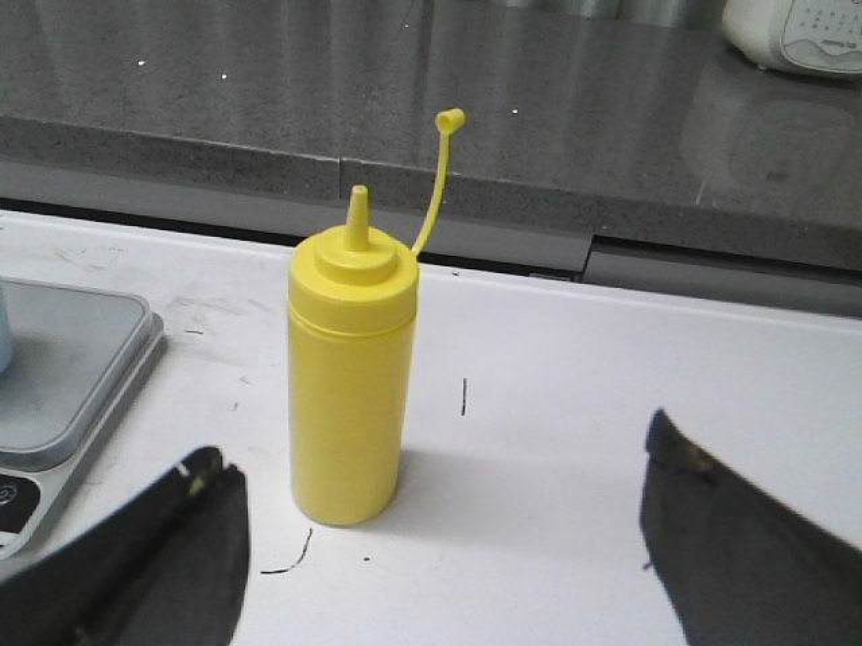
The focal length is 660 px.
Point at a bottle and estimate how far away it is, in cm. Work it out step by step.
Position in the image: (354, 276)
Edges: (288, 297), (414, 320)
Size in pixels = √((414 − 288)² + (320 − 297)²) = 128 px
Actual size ≈ 5.9 cm
Distance from the camera = focal length × actual size / size in pixels = 660 × 5.9 / 128 = 30.4 cm
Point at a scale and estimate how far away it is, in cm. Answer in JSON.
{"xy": [88, 346], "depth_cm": 42.7}
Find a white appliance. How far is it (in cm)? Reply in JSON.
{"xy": [803, 37], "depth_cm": 81.9}
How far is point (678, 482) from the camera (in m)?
0.099
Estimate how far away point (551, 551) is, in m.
0.385
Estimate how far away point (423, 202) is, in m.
0.564
